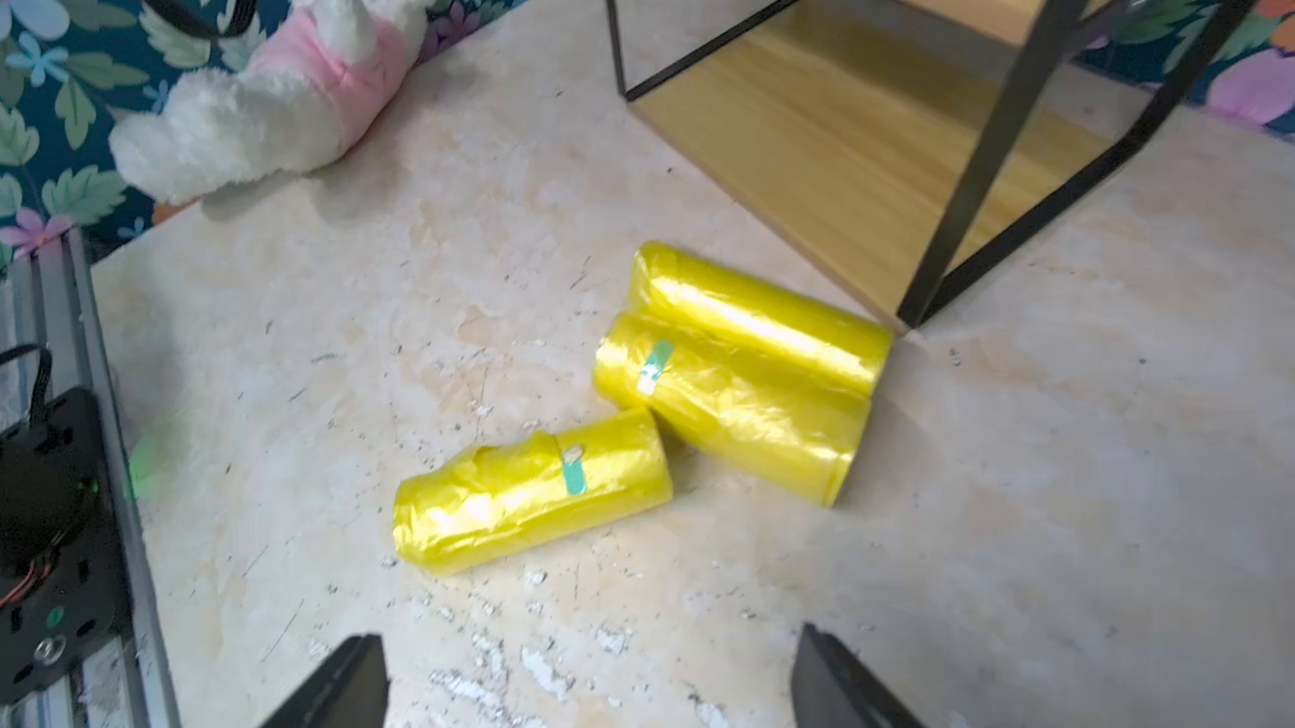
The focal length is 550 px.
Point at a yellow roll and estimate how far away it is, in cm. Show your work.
Position in the image: (511, 497)
Edge pixels: (394, 532), (662, 446)
Apparent size = √((662 - 394)² + (532 - 446)²) = 281 px
Physical size ≈ 13.6 cm
Depth = focal length × physical size / apparent size = 550 × 13.6 / 281 = 26.6 cm
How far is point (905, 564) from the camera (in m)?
0.27
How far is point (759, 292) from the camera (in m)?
0.30
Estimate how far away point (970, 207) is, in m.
0.24
